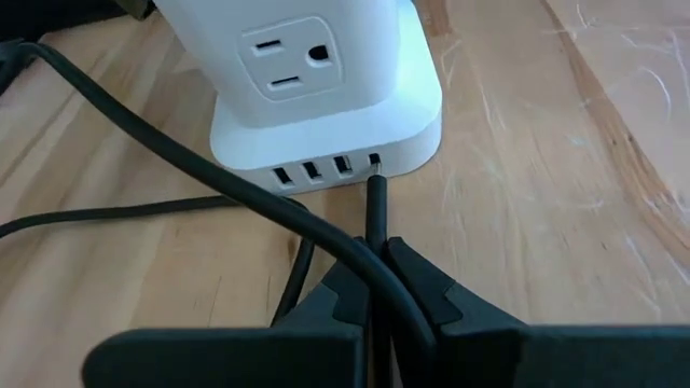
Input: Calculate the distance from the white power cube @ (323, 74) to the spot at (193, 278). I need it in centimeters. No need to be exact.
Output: Roughly 8 cm in a straight line.
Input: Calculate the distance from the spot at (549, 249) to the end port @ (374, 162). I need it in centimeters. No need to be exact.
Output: Roughly 6 cm in a straight line.
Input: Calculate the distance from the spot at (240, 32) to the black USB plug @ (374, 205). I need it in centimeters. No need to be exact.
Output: Roughly 6 cm in a straight line.
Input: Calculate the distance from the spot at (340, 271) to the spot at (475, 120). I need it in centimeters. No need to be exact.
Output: Roughly 9 cm in a straight line.
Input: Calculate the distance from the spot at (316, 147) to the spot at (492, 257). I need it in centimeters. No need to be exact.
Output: Roughly 6 cm in a straight line.
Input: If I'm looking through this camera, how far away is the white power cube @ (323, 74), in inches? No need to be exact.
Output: The camera is 4 in from the white power cube @ (323, 74).
